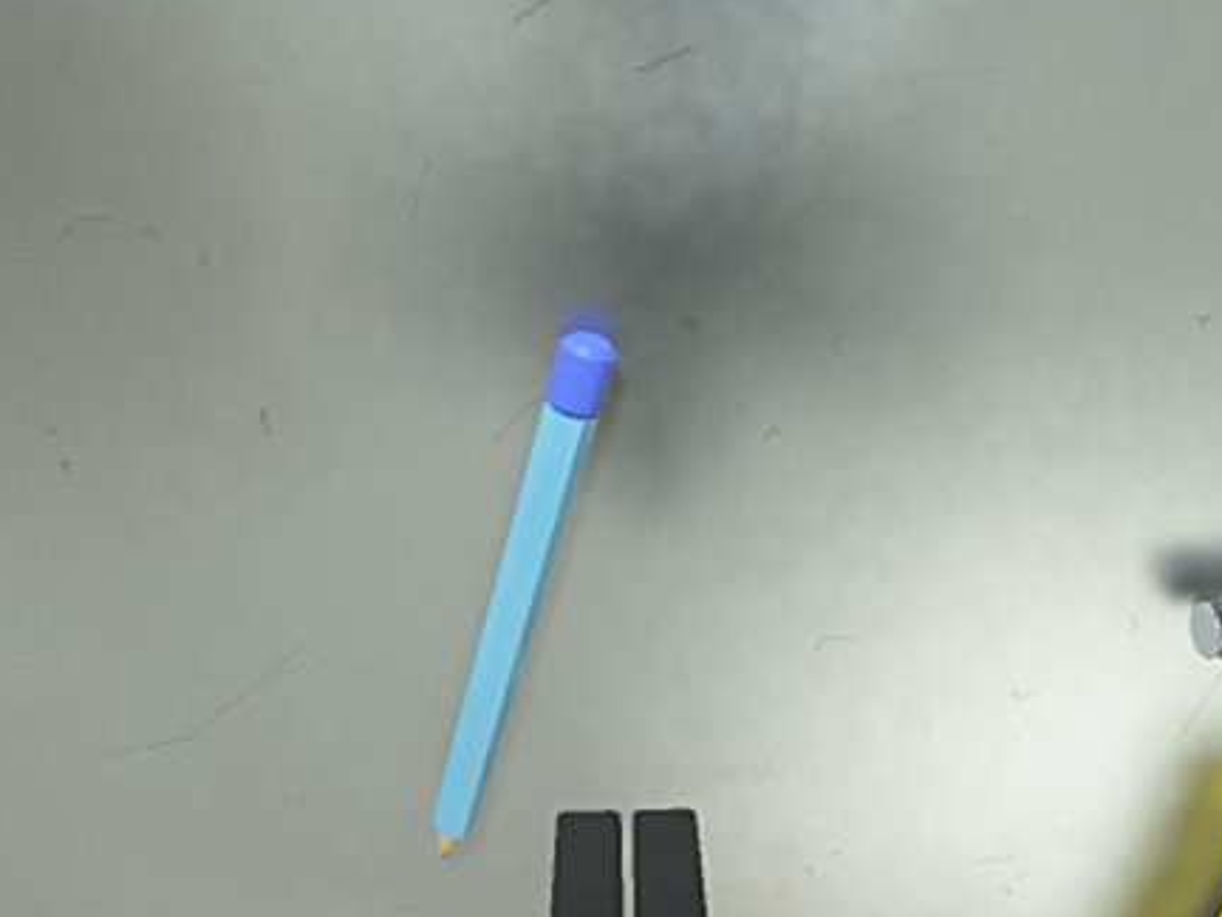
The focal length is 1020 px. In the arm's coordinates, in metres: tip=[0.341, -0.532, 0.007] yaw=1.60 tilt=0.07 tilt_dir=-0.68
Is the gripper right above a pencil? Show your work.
Pencil: at (524, 575)
Going straight down, the gripper lands at: (637, 608)
Error right in the image: about -0.016 m
Error up in the image: about 0.010 m
Image right, in the arm's axes = (cos(yaw), sin(yaw)) = (cos(1.60), sin(1.60)) = (-0.029, 1.000)
Image up, in the arm's axes = (-sin(yaw), cos(yaw)) = (-1.000, -0.029)
Move = error right * image right + error up * image up = -0.016 * (-0.029, 1.000) + 0.010 * (-1.000, -0.029) = (-0.010, -0.016) m
Goal = tip + move = (0.341, -0.532) + (-0.010, -0.016) = (0.331, -0.548) m
Distance to move = sqrt((-0.010)^2 + (-0.016)^2) = 0.019 m
Lined up (within 0.02 m)? 0.019 < 0.02, so yes
